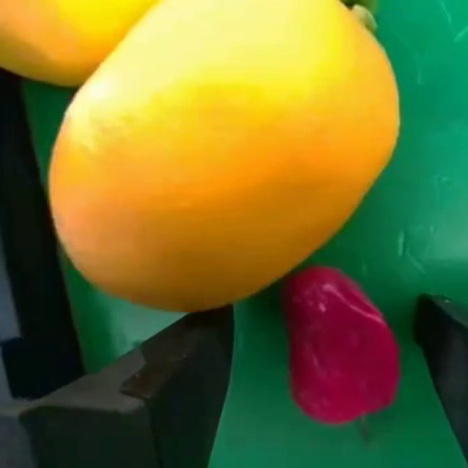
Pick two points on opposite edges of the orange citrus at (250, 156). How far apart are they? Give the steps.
Actual size ≈ 5.7 cm
Edges: (52, 156), (390, 156)
Size in the image = 390 - 52 = 338 px
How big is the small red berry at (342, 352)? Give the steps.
Actual size ≈ 3.3 cm
Edges: (333, 269), (350, 420)
Size in the image = sqrt((350 - 333)^2 + (420 - 269)^2) = 152 px
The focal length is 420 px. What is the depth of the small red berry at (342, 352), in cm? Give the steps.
Depth = focal length * actual size / size in the image = 420 * 3.3 / 152 = 9.1 cm
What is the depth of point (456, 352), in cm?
8.6
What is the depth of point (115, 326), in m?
0.118
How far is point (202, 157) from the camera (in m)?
0.061
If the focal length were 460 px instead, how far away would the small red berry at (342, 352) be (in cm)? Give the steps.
Depth = focal length * actual size / size in the image = 460 * 3.3 / 152 = 10.0 cm
